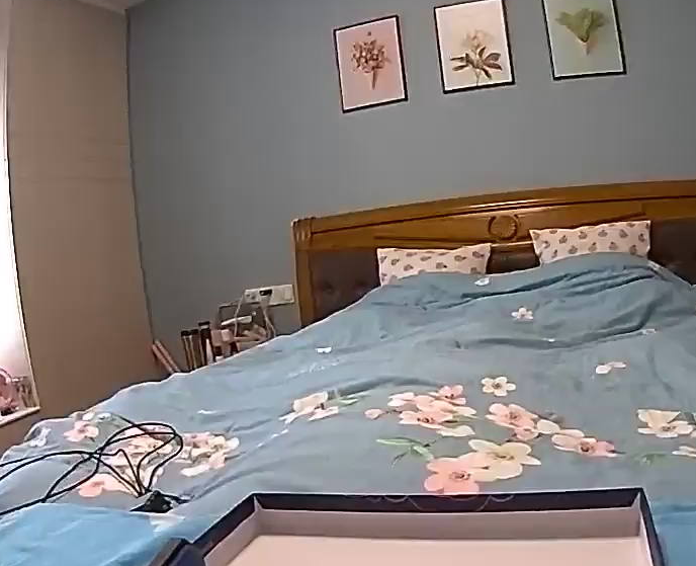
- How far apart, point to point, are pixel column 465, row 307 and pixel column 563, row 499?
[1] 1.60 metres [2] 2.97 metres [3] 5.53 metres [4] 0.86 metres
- [1] 1.60 metres
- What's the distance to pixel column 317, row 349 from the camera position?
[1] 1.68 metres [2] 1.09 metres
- [1] 1.68 metres
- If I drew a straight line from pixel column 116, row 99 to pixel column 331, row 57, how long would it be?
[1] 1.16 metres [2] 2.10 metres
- [1] 1.16 metres
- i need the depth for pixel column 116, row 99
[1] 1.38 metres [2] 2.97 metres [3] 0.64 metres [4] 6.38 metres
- [2] 2.97 metres
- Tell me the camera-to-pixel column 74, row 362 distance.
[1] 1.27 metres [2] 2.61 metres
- [2] 2.61 metres
